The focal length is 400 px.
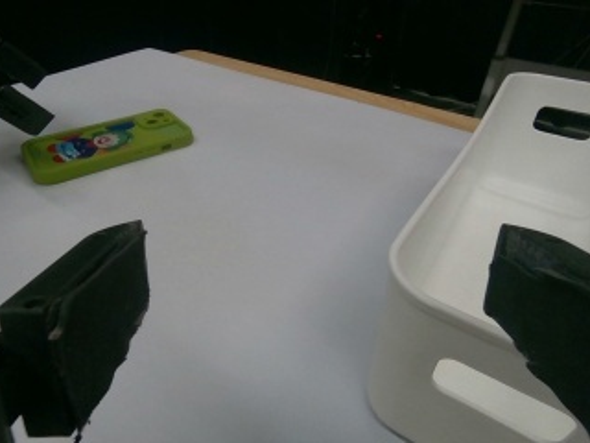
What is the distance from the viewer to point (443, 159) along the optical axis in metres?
0.399

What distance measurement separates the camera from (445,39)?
2.076 m

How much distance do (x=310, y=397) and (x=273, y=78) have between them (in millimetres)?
524

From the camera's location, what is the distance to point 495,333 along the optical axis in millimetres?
125

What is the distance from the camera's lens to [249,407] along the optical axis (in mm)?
195

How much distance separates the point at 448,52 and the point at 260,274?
2.206 m

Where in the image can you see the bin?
(439, 198)

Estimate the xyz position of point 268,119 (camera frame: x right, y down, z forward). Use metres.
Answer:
(-0.031, -0.118, 0.459)

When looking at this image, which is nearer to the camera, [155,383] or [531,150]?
[155,383]

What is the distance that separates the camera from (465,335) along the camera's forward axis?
0.429ft

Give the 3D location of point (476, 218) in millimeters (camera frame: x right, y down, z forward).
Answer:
(140, -2, 316)

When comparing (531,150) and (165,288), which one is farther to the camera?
(531,150)

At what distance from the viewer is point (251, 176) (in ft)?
1.183

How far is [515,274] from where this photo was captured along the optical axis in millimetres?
83

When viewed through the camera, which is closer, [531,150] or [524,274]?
[524,274]

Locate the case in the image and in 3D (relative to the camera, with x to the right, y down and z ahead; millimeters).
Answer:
[107,143], at (-180, -76, 376)

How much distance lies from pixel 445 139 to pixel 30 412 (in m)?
0.441

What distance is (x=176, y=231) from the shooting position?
29.5cm

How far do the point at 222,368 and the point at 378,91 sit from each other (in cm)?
212.7
